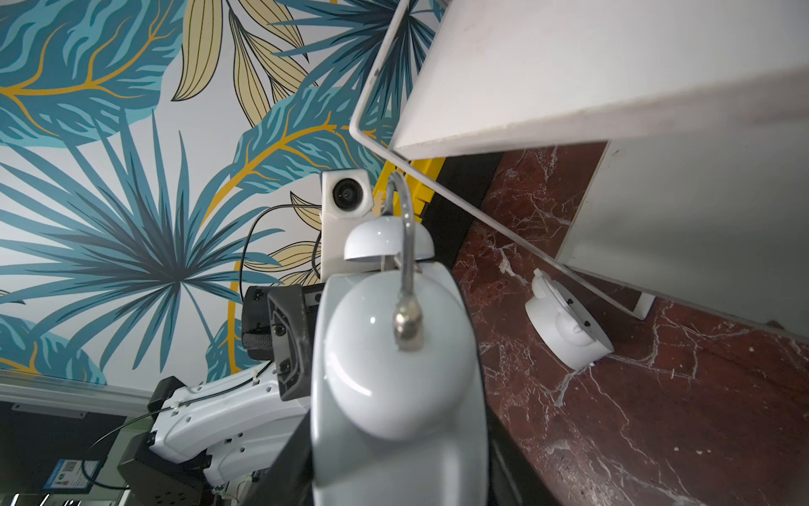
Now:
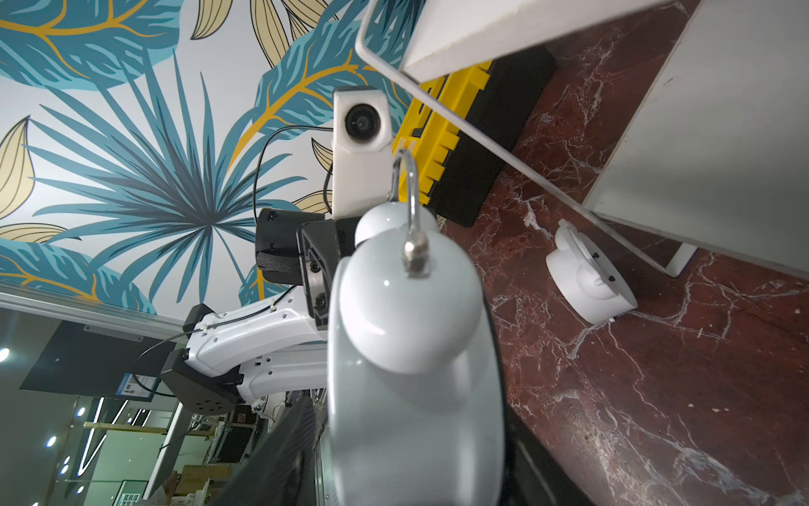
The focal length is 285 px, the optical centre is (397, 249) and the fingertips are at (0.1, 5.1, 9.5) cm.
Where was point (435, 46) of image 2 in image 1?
[427, 137]
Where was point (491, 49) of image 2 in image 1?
[479, 147]
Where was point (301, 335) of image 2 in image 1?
[285, 409]
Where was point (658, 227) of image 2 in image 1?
[626, 281]
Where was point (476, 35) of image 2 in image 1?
[468, 137]
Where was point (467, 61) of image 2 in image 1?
[456, 152]
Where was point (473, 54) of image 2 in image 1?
[463, 148]
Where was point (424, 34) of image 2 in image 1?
[412, 120]
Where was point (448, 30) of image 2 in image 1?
[440, 126]
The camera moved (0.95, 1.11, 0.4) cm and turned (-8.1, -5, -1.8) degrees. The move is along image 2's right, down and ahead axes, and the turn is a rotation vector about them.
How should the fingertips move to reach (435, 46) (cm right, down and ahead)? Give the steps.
Same point in image 1: (427, 137)
Lens distortion: small, but non-square pixels can throw off triangulation
Depth: about 11.1 cm
Right of the camera: about 1.5 cm
Down from the camera: about -7.4 cm
From the fingertips = (right, down, depth) - fingertips = (1.5, -7.4, 11.1) - (0.1, 5.1, 9.5) = (1.4, -12.5, 1.6) cm
Between the fingers? no
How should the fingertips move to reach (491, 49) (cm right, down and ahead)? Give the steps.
Same point in image 1: (479, 147)
Lens distortion: small, but non-square pixels can throw off triangulation
Depth: about 8.9 cm
Right of the camera: about 2.9 cm
Down from the camera: about -5.8 cm
From the fingertips = (right, down, depth) - fingertips = (2.9, -5.8, 8.9) - (0.1, 5.1, 9.5) = (2.8, -10.9, -0.6) cm
Between the fingers? no
